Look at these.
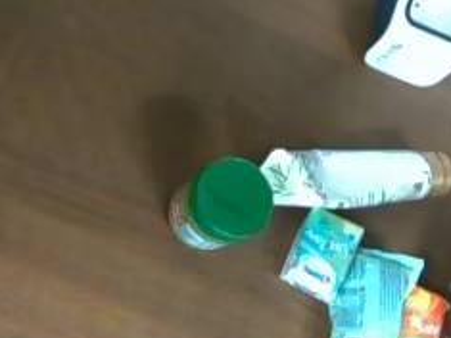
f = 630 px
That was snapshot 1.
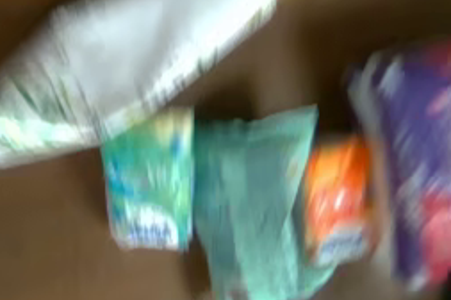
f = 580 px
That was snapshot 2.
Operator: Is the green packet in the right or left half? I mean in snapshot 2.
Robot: left
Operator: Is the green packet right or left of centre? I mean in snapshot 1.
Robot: right
